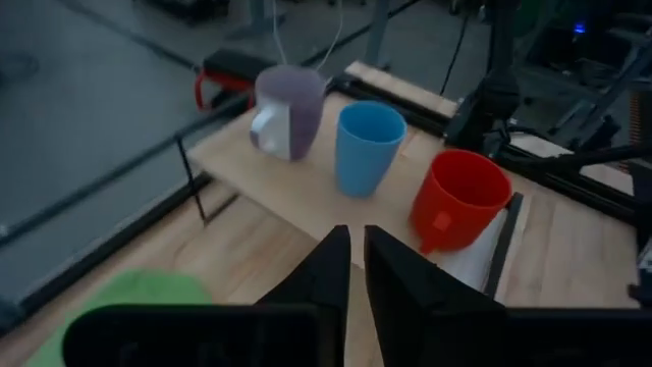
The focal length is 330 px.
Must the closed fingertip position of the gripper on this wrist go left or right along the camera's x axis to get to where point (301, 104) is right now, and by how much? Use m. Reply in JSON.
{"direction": "left", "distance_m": 0.043}

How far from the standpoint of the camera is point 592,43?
2492mm

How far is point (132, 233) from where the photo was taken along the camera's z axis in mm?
501

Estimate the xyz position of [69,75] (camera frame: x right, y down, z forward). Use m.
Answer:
(-1.928, -0.824, 2.427)

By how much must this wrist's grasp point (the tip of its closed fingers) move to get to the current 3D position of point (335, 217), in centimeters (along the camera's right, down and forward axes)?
(-0.2, 1.9, 29.2)

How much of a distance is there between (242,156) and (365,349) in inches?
12.18

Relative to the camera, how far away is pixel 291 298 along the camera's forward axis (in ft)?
0.20

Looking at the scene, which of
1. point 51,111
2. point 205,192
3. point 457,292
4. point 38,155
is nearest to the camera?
point 457,292

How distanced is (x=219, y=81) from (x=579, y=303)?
7.613ft

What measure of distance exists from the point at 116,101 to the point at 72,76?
0.48m

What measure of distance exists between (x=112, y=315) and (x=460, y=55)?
13.472 feet

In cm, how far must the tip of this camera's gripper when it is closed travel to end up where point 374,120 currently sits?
30.8

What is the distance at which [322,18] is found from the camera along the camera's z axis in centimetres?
396.3

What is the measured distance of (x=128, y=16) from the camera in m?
3.27

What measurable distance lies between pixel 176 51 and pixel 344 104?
8.919ft

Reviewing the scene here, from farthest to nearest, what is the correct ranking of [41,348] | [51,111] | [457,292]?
[51,111] > [41,348] > [457,292]

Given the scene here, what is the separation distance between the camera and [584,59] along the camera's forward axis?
8.420 feet

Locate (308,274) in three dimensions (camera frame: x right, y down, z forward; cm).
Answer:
(-0.4, 1.9, 7.1)

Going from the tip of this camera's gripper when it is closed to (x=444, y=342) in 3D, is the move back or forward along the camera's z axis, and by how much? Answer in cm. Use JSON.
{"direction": "back", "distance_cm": 6.0}

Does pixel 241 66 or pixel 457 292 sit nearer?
pixel 457 292

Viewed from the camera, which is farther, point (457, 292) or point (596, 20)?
point (596, 20)

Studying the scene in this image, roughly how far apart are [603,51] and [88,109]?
375.6 cm

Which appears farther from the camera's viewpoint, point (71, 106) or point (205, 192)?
point (71, 106)

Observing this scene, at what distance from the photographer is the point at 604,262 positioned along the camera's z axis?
23.91 inches

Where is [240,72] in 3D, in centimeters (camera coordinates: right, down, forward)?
(-58.6, -76.0, 219.7)

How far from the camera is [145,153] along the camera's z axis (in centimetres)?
187.9

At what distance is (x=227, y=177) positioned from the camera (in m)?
0.42
